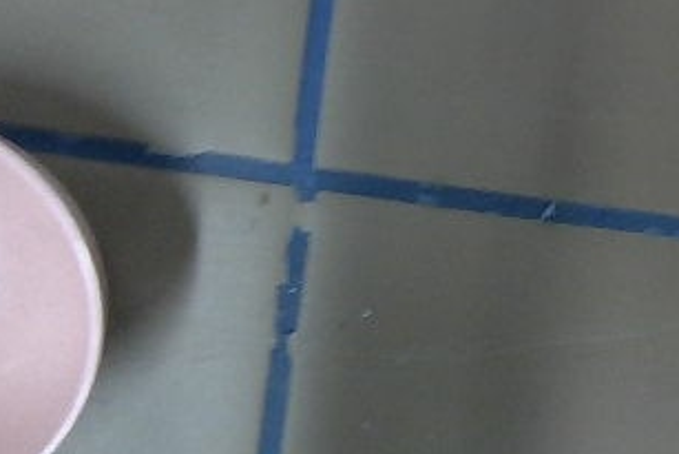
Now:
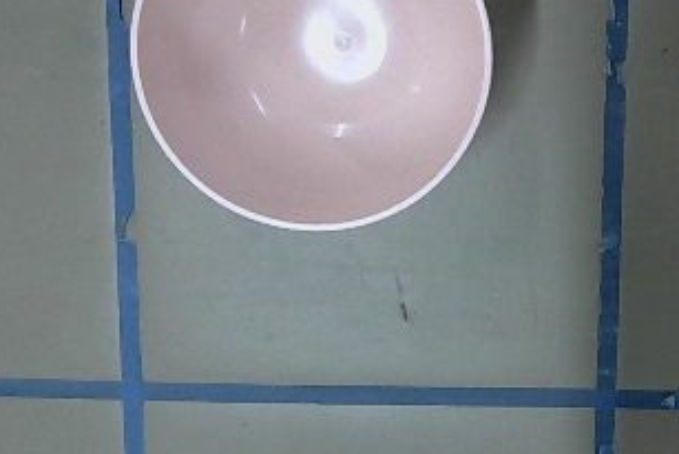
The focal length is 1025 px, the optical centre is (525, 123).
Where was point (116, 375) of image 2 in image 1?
hidden
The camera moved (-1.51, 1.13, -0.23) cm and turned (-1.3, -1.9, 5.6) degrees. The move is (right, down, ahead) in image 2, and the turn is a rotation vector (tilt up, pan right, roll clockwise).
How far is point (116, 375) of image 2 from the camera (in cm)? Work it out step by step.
Same point in image 1: hidden, so can't triangulate
Depth by eye ≈ 51.9 cm
